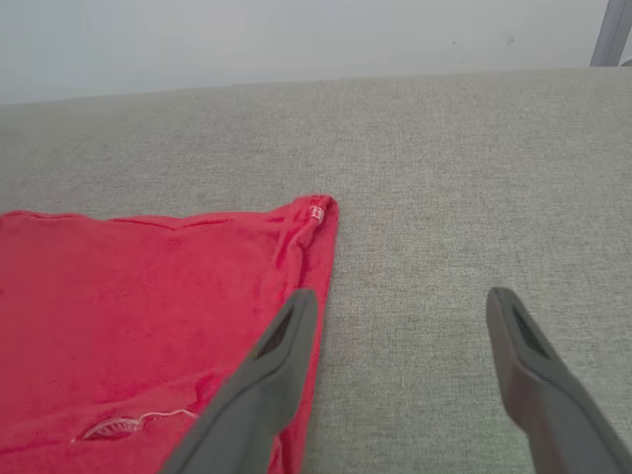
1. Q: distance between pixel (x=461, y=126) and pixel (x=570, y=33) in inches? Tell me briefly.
roughly 12.0 in
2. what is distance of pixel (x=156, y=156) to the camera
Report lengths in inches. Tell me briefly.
Roughly 12.2 in.
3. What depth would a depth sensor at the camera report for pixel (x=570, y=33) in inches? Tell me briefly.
17.4 in.
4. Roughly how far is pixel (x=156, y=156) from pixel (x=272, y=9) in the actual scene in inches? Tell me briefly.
Best guess: 10.1 in.
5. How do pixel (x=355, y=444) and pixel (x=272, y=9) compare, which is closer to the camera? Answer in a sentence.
That would be pixel (x=355, y=444).
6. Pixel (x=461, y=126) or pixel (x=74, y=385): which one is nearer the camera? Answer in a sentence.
Pixel (x=74, y=385) is closer to the camera.
